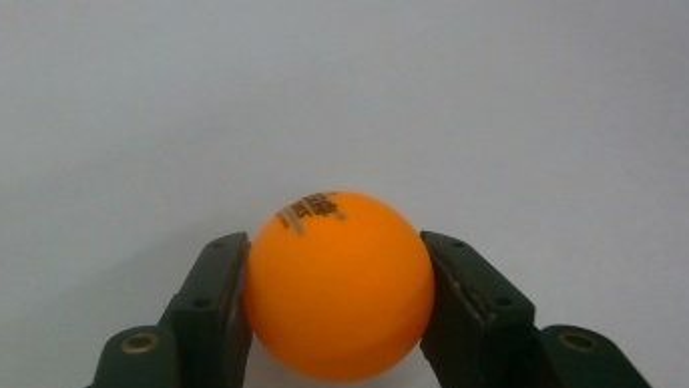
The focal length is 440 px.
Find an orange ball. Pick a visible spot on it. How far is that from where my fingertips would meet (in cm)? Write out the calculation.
Where the fingertips would meet: at (328, 270), depth ≈ 11.4 cm
Orange ball: at (340, 268), depth ≈ 6.5 cm
Ahead = object depth - fingertip depth = 6.5 - 11.4 = -4.9 cm
Right of the fingertips ≈ -0.2 cm
Down from the fingertips ≈ -0.3 cm
Distance = sqrt(ahead^2 + right^2 + down^2) = sqrt((-4.9)^2 + (-0.2)^2 + (-0.3)^2) = 4.9 cm
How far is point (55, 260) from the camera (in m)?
0.127
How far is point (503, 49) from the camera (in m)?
0.208
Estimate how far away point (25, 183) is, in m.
0.138
